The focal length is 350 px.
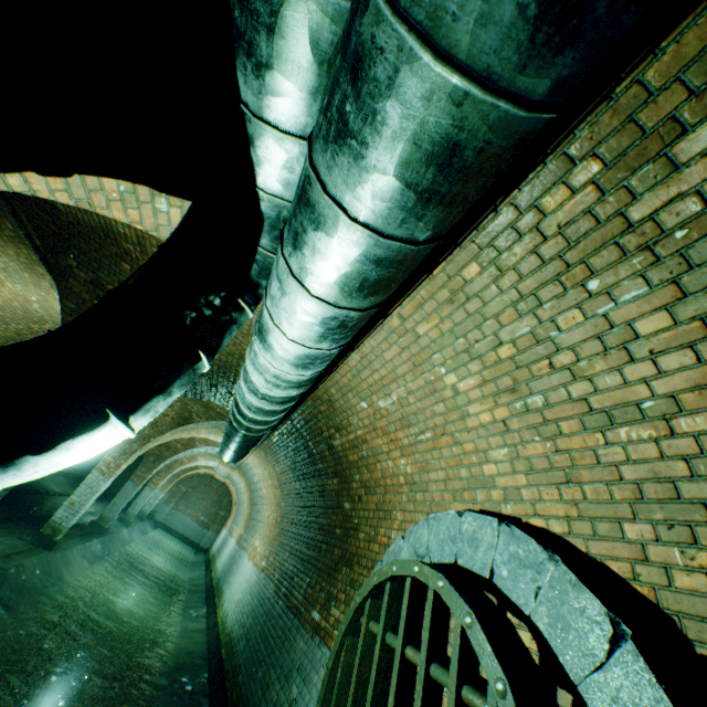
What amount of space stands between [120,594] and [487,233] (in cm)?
1310

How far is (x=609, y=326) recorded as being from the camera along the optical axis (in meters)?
1.78

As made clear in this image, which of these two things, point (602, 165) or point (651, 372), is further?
point (651, 372)

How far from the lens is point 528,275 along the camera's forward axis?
201 cm

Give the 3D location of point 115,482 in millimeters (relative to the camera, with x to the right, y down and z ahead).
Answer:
(-17215, 9306, 25562)

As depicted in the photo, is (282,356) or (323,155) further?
(282,356)

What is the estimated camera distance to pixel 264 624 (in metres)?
6.57

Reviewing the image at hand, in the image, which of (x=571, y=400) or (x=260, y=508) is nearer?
(x=571, y=400)

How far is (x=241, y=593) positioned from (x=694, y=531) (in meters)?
10.7

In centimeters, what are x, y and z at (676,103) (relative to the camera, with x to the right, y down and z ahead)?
(118, -91, 129)

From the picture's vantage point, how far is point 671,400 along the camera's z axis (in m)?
1.63

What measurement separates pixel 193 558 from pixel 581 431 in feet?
83.4

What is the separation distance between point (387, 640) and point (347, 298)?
2.59 m

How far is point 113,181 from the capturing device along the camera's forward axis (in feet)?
7.52

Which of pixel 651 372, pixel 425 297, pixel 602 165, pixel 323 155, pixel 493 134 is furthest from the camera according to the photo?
pixel 425 297

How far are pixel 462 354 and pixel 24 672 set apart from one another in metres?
7.58

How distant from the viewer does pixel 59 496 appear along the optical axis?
56.1ft

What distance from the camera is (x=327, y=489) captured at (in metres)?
6.21

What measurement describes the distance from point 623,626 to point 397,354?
7.31 ft

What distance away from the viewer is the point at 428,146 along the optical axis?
2.97 feet

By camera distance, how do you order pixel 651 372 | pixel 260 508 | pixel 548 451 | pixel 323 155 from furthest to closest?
1. pixel 260 508
2. pixel 548 451
3. pixel 651 372
4. pixel 323 155

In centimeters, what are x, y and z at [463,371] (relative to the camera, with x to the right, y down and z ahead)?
(85, 14, 272)

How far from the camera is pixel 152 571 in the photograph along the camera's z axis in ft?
46.6
